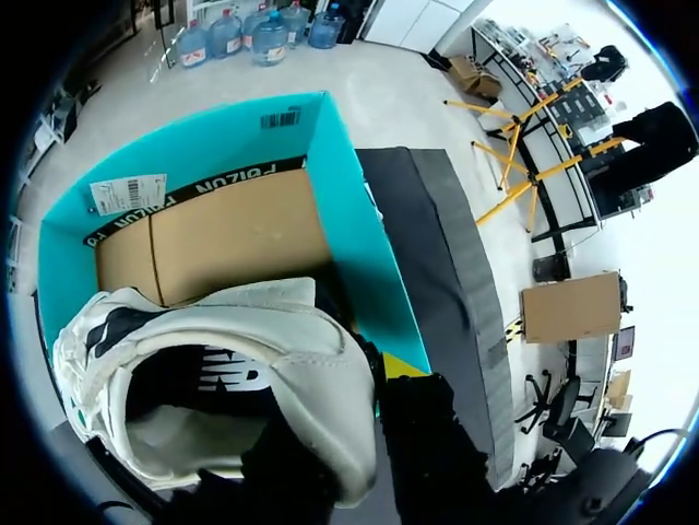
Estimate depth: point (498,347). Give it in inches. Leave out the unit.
15.8

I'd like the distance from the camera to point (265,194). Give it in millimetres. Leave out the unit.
282

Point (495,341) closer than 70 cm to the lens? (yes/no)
Yes

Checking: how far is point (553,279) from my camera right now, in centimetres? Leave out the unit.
148.7

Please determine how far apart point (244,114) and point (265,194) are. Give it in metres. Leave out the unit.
0.135

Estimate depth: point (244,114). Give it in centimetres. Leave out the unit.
15.5

